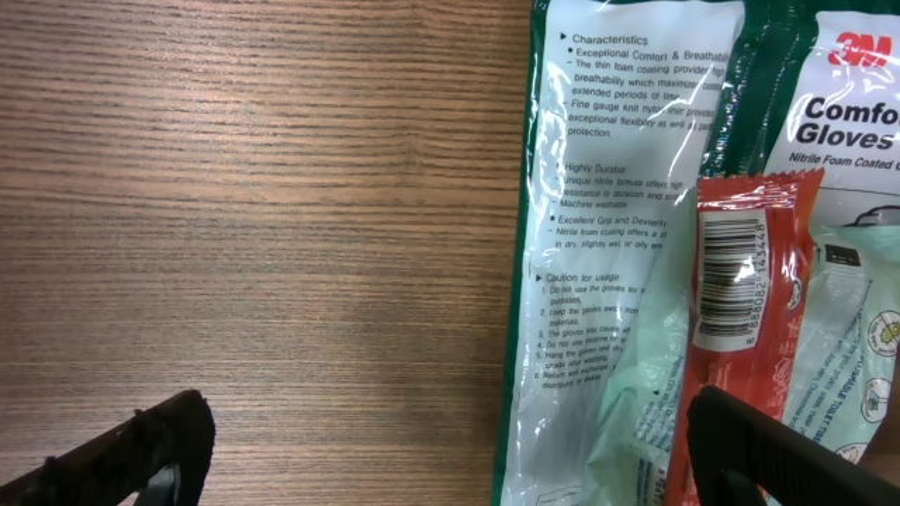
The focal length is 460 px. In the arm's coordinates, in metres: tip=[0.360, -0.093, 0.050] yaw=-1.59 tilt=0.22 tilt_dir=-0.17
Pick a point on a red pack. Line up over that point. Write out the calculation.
Red pack: pixel (754, 241)
Where the gripper would land: (443, 312)
Gap right in the picture ≈ 0.066 m
Gap up in the picture ≈ 0.035 m
Picture right, in the arm's axes = (cos(yaw), sin(yaw)) = (cos(-1.59), sin(-1.59)) = (-0.019, -1.000)
Picture up, in the arm's axes = (-sin(yaw), cos(yaw)) = (1.000, -0.019)
Move = gap right * picture right + gap up * picture up = 0.066 * (-0.019, -1.000) + 0.035 * (1.000, -0.019) = (0.034, -0.067) m
New position = tip + move = (0.360, -0.093) + (0.034, -0.067) = (0.394, -0.160) m
Distance to move = sqrt(0.034^2 + (-0.067)^2) = 0.075 m
Lined up before the move (within 0.02 m)? 0.075 >= 0.02, so no
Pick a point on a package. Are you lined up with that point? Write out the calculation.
Package: pixel (629, 56)
Where the gripper would land: (443, 312)
Gap right in the picture ≈ 0.049 m
Gap up in the picture ≈ 0.079 m
Picture right, in the arm's axes = (cos(yaw), sin(yaw)) = (cos(-1.59), sin(-1.59)) = (-0.019, -1.000)
Picture up, in the arm's axes = (-sin(yaw), cos(yaw)) = (1.000, -0.019)
Move = gap right * picture right + gap up * picture up = 0.049 * (-0.019, -1.000) + 0.079 * (1.000, -0.019) = (0.078, -0.051) m
New position = tip + move = (0.360, -0.093) + (0.078, -0.051) = (0.438, -0.144) m
Distance to move = sqrt(0.078^2 + (-0.051)^2) = 0.093 m
Lined up (within 0.02 m)? 0.093 >= 0.02, so no
